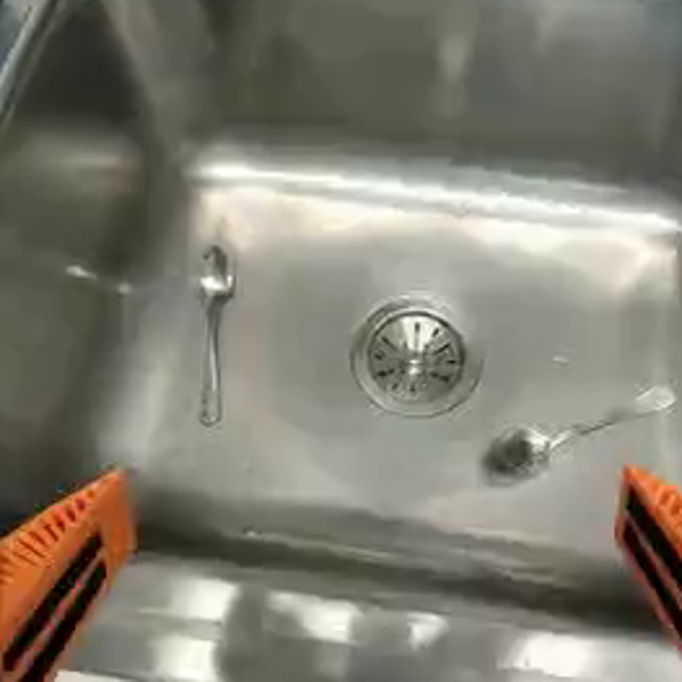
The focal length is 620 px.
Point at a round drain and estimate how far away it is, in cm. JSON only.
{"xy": [411, 359], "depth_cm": 54.3}
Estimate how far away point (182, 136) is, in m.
0.555
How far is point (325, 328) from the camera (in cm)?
55.1
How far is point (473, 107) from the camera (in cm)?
52.1
